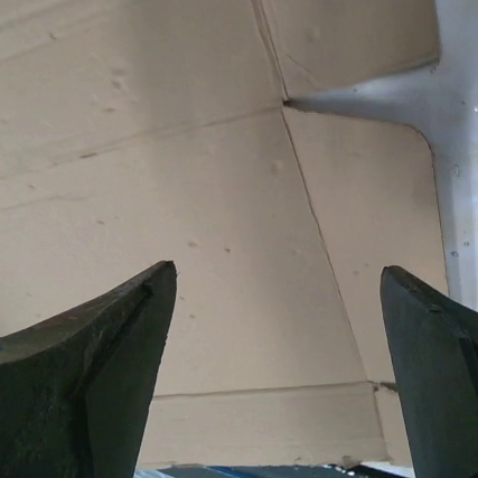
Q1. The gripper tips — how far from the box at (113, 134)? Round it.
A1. 13 centimeters

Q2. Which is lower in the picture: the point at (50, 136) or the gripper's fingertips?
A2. the gripper's fingertips

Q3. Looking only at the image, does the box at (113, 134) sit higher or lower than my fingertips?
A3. higher

